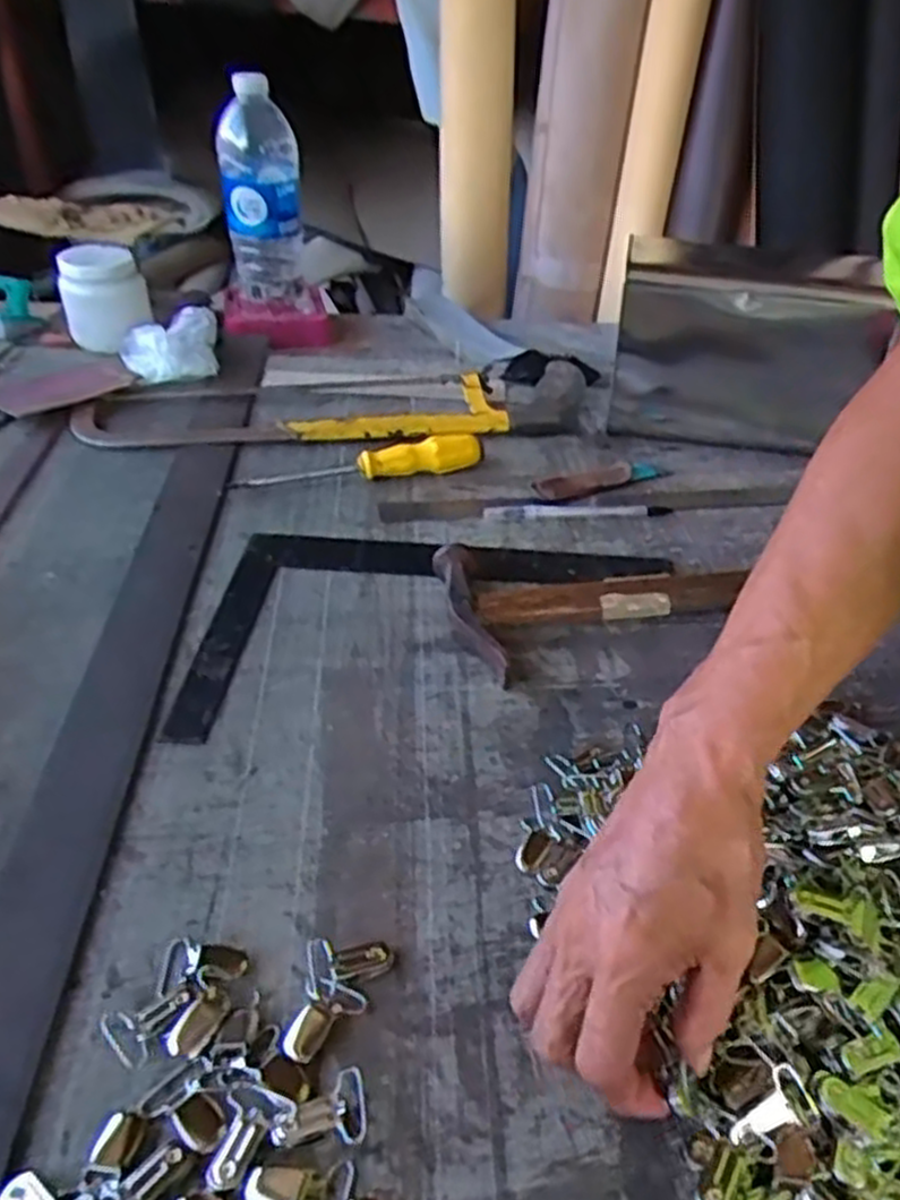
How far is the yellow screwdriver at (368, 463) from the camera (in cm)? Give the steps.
Opposite edges: (241, 481), (478, 463)
Real span parallel to the image plane ~ 19.2 cm
Span in the image = sqrt((478 - 241)**2 + (481 - 463)**2) = 238 px
Focal length ~ 870 px
Distance from the camera = focal length * real span / span in the image = 870 * 19.2 / 238 = 70.2 cm
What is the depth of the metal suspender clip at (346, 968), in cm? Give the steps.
Opposite edges: (306, 963), (395, 963)
Real span parallel to the image plane ~ 3.9 cm
Span in the image = 395 - 306 = 89 px
Distance from the camera = focal length * real span / span in the image = 870 * 3.9 / 89 = 38.1 cm
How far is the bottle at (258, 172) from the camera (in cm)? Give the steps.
Opposite edges: (247, 71), (276, 299)
Real span parallel to the image plane ~ 23.5 cm
Span in the image = sqrt((276 - 247)**2 + (299 - 71)**2) = 230 px
Distance from the camera = focal length * real span / span in the image = 870 * 23.5 / 230 = 88.9 cm
